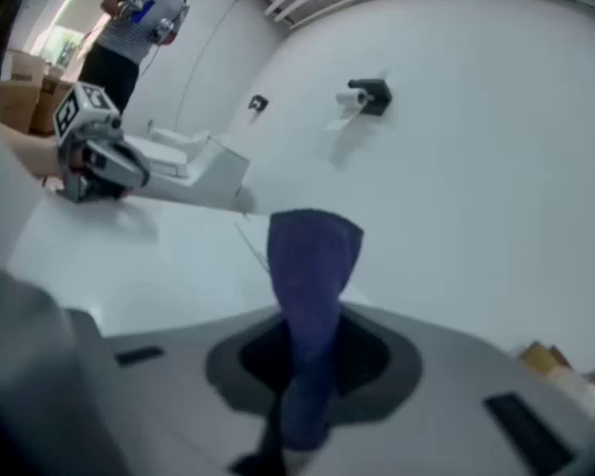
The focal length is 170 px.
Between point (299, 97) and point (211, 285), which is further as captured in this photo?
point (299, 97)

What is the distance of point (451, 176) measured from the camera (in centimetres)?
31.7

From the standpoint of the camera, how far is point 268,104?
116.3cm

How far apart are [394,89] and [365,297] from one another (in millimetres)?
744

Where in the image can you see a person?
(147, 8)

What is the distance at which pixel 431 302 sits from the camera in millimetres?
332

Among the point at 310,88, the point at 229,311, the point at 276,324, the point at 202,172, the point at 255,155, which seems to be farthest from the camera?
the point at 255,155

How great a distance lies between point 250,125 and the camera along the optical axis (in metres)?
1.312

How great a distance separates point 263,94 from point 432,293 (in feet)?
6.393

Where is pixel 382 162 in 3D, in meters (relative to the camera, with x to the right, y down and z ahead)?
(0.270, -0.240, 0.462)

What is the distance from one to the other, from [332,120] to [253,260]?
70.3cm

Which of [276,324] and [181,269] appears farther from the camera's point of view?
[181,269]

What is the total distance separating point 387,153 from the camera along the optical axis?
451 millimetres

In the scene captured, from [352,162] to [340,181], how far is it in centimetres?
8.3

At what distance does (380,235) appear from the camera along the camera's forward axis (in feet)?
1.473

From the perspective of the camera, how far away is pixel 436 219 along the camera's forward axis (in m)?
0.343

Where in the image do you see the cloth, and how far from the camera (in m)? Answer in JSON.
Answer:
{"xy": [312, 263], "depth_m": 0.088}

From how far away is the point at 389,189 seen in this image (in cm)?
44.1

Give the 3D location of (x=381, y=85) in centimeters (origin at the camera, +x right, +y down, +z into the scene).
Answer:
(28.1, -52.3, 40.0)
